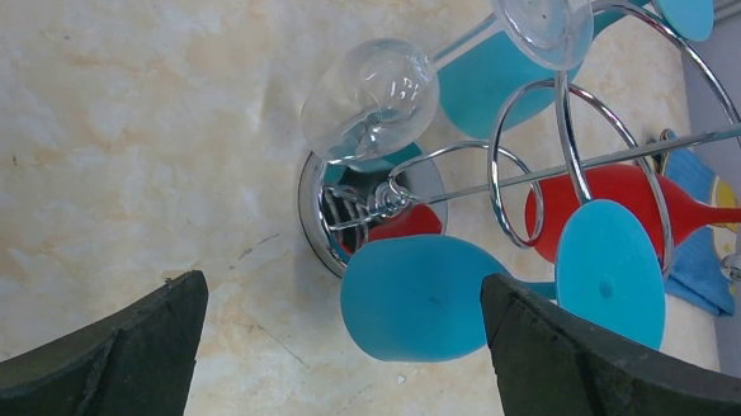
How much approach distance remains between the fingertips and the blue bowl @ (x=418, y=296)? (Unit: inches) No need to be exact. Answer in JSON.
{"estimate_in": 2}
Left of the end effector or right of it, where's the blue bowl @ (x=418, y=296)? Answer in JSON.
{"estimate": "right"}
